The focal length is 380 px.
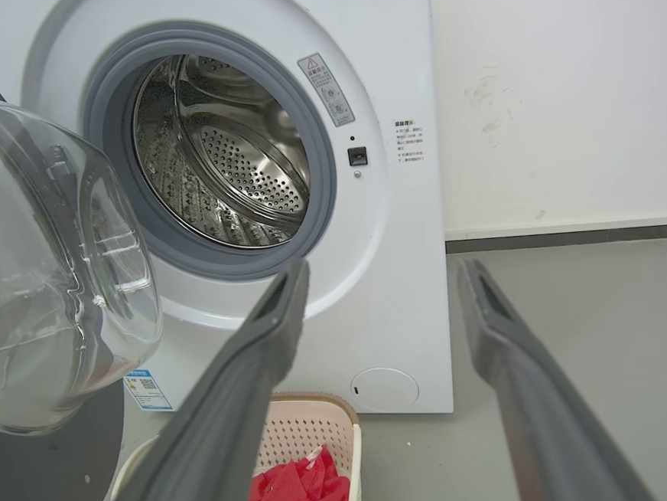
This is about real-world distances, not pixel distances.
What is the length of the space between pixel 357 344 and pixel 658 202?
3.162 feet

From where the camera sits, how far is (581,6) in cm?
78.5

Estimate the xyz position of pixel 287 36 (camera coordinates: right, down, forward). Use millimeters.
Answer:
(-50, -233, 418)

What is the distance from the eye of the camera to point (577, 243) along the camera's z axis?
1043mm

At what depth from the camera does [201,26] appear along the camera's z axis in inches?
17.05

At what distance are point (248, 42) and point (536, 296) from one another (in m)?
0.83

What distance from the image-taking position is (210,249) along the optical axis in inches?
25.28

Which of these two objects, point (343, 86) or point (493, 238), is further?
point (493, 238)

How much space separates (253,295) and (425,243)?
0.27 m

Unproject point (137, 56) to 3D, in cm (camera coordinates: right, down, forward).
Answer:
(-23.0, -22.9, 46.8)

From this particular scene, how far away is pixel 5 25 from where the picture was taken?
46.3 cm

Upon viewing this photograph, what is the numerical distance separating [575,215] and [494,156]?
0.29 m

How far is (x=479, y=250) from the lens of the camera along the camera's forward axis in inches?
43.93

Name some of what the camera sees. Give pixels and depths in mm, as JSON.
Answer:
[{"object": "white wall", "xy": [562, 91], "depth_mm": 873}]

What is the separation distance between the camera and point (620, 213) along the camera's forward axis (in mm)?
974

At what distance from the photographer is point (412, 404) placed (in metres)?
0.65

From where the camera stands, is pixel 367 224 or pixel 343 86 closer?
pixel 343 86

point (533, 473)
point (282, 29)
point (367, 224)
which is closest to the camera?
point (533, 473)
